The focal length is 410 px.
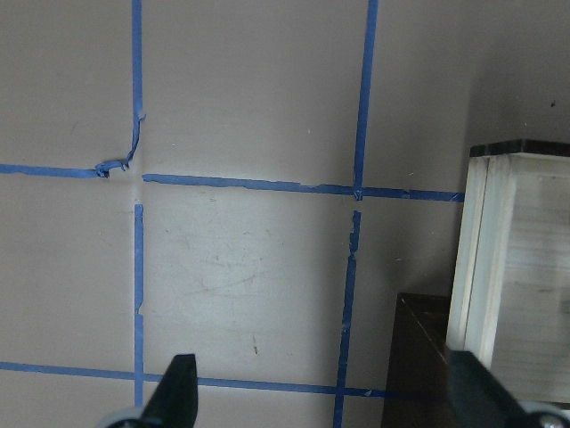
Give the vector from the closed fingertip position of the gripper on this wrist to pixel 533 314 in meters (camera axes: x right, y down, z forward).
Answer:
(0.190, 0.024, 0.178)

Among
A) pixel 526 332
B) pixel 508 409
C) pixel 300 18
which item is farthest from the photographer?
pixel 300 18

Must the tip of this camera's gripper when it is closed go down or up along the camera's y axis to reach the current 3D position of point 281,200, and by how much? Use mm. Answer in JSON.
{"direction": "up", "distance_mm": 74}

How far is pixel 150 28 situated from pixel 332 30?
18.7 cm

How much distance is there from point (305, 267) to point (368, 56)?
0.23m

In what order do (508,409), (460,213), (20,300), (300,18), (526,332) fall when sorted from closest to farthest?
(508,409)
(526,332)
(300,18)
(460,213)
(20,300)

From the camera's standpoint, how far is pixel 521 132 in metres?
0.43

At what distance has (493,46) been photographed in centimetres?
42.0

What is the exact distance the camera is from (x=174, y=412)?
118 millimetres

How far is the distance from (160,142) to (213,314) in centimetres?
20.2

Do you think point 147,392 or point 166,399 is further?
point 147,392

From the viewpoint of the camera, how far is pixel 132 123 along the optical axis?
44.4cm

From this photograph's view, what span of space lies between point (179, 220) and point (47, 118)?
178 millimetres

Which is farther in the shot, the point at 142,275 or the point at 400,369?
the point at 142,275

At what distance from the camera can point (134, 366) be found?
0.49 metres

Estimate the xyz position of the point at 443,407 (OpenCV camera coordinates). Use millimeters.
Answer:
(121, 148, 319)

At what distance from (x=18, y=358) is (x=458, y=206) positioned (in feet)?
1.78

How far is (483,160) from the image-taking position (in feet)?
1.04

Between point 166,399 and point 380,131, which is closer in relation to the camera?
point 166,399

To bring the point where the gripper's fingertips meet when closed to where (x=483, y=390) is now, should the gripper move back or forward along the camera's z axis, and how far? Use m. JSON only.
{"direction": "back", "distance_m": 0.041}

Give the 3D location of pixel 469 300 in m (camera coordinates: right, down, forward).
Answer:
(0.139, 0.064, 0.315)

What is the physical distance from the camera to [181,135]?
44.4cm

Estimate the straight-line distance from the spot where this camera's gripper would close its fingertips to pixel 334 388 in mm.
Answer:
363

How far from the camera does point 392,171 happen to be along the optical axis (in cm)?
44.4

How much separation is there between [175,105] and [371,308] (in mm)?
312

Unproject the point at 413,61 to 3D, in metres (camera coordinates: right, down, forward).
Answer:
(0.130, -0.159, 0.425)

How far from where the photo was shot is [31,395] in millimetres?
502
